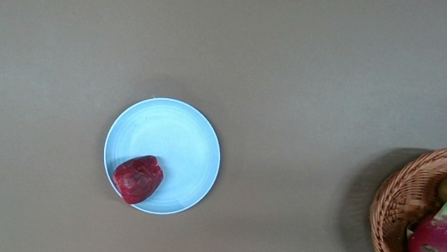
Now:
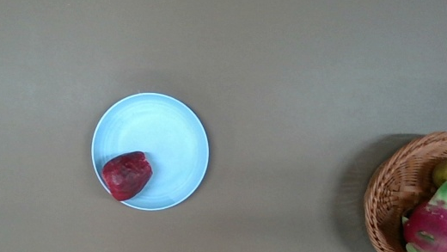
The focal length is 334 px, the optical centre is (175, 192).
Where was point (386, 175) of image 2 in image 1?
[394, 189]
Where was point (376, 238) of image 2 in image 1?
[381, 250]
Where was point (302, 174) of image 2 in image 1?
[310, 183]
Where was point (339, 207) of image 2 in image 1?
[346, 218]
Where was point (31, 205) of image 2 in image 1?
[40, 204]
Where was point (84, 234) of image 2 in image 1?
[92, 235]
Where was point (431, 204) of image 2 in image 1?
[436, 218]
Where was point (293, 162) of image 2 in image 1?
[302, 171]
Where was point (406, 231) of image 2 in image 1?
[410, 244]
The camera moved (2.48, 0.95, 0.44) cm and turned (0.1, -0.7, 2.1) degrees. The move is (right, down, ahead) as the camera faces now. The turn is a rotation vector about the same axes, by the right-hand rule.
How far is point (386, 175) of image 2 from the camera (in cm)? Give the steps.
In image 1: (394, 189)
Lens distortion: small
Without the rotation = (394, 189) rotated by (-0.1, 0.7, -2.1) degrees = (400, 181)
Shift in x = 400 - 386 = 14 px
Pixels from centre = 400 - 175 = 225 px
Depth = (focal length * move right - pixels from centre * move ahead) / shift = (334 * 2.48 - 225 * 0.44) / 14 = (828.32 - 99) / 14 = 729.32 / 14 = 52.1 cm
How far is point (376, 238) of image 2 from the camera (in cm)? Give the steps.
In image 1: (381, 250)
Lens distortion: small
Without the rotation = (381, 250) rotated by (-0.1, 0.7, -2.1) degrees = (389, 243)
Shift in x = 389 - 376 = 13 px
Pixels from centre = 389 - 175 = 214 px
Depth = (focal length * move right - pixels from centre * move ahead) / shift = (334 * 2.48 - 214 * 0.44) / 13 = (828.32 - 94.16) / 13 = 734.16 / 13 = 56.5 cm
